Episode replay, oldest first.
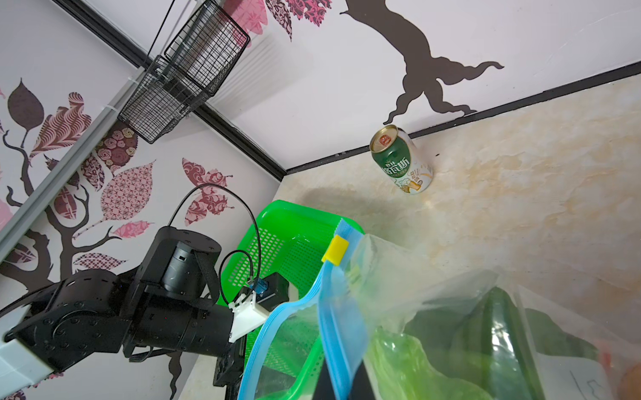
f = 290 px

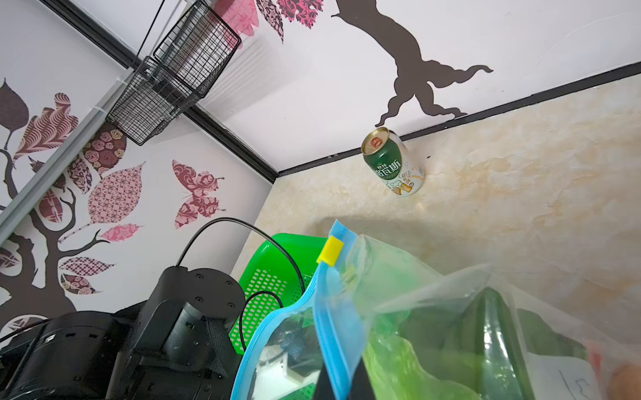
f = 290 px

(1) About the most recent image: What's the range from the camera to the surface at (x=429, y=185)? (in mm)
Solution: 479mm or so.
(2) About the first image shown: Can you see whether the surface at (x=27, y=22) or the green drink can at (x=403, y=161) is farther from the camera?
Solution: The surface at (x=27, y=22) is more distant.
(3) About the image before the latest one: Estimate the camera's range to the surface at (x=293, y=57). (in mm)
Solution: That's 612mm.
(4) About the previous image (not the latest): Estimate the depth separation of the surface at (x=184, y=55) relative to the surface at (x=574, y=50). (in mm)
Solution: Around 282mm deeper.
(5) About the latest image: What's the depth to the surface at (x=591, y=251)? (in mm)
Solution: The surface at (x=591, y=251) sits about 280mm away.
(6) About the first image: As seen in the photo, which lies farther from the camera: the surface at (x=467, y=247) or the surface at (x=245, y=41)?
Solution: The surface at (x=245, y=41), I'd say.
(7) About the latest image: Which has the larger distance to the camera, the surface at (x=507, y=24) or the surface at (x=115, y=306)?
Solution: The more distant is the surface at (x=115, y=306).
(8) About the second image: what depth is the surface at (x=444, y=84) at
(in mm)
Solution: That's 510mm.
